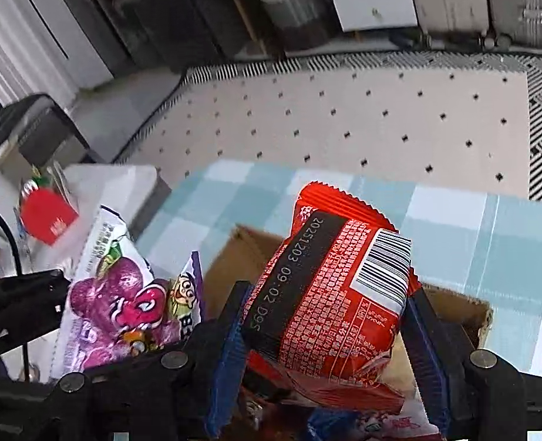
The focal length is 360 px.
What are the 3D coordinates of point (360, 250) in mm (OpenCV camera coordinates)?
(27, 9, 108)

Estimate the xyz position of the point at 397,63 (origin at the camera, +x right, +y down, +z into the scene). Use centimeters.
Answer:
(52.4, -67.1, 137.1)

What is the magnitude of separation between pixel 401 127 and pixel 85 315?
120.2cm

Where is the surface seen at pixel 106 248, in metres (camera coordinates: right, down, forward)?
(-0.076, 0.013, 0.153)

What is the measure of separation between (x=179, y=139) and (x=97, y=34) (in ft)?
5.46

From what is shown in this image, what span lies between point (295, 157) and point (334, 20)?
928 mm

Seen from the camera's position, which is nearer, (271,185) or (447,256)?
(447,256)

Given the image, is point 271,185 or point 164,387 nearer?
point 164,387

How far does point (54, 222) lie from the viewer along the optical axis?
2.755 ft

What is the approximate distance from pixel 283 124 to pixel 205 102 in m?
0.61

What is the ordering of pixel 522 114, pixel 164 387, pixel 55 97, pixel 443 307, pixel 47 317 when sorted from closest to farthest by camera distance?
pixel 164 387 → pixel 47 317 → pixel 443 307 → pixel 522 114 → pixel 55 97

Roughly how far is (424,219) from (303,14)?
1.62m

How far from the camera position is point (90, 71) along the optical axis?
2885 mm

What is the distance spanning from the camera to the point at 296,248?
0.11m

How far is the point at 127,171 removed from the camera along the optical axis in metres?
0.87

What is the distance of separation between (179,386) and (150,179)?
801 mm

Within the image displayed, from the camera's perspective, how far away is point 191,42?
205.1cm

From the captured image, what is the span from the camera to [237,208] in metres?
0.48

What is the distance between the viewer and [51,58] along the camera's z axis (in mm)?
2876

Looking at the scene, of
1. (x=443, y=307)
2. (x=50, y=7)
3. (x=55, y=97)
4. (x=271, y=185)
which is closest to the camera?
(x=443, y=307)

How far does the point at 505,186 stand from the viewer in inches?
33.73

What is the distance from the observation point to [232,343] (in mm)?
90

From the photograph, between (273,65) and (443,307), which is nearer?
(443,307)
